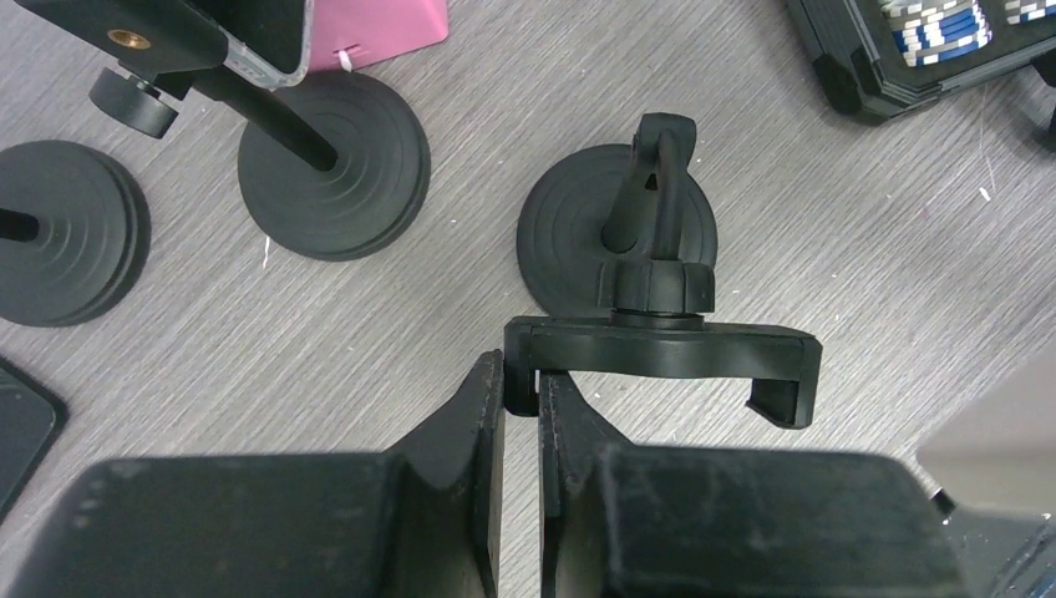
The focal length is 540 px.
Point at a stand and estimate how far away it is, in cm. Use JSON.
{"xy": [75, 217], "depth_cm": 31.0}
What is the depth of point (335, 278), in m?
0.320
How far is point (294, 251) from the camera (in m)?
0.312
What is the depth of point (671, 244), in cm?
13.5
